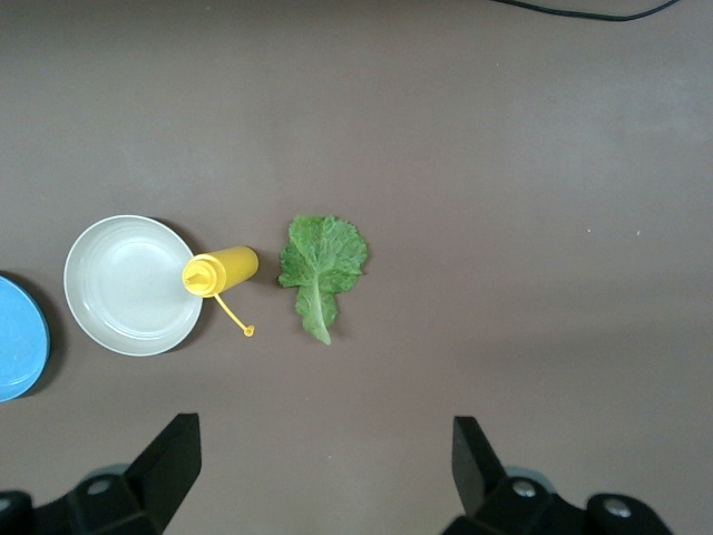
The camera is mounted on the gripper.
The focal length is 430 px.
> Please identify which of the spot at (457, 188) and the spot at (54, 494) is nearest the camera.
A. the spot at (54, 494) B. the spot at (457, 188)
B.
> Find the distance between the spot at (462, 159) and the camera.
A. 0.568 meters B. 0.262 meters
A.
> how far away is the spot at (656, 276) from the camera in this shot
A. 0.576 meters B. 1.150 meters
A.
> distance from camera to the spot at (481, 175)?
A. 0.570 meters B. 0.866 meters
A.
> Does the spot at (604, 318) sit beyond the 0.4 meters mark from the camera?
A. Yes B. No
A.
